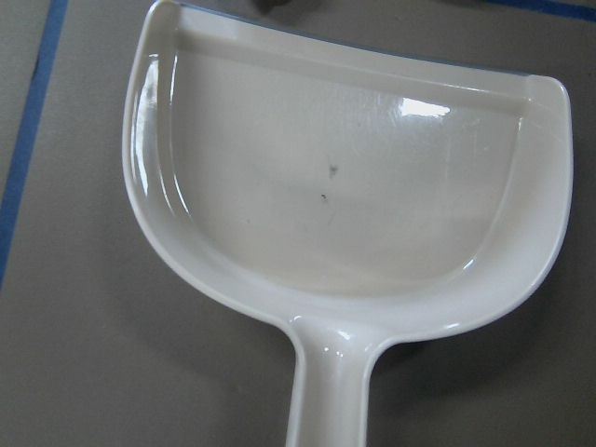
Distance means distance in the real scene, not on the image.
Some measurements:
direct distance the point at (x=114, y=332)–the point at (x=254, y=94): 0.153m
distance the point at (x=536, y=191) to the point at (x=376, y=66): 0.118m
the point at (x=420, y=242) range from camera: 0.249m
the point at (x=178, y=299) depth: 0.234m
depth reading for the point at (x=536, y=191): 0.248m
